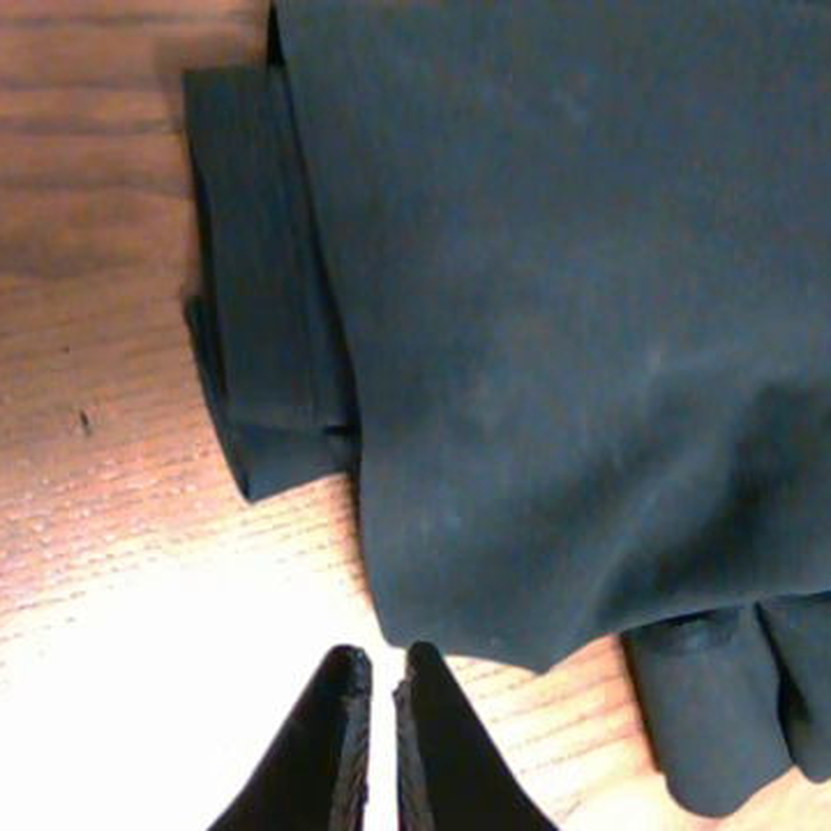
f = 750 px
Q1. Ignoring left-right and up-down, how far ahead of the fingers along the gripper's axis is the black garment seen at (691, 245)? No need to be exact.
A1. Around 15 centimeters to go.

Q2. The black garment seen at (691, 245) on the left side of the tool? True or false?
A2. false

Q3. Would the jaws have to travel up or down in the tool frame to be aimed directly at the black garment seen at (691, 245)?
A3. Go up.

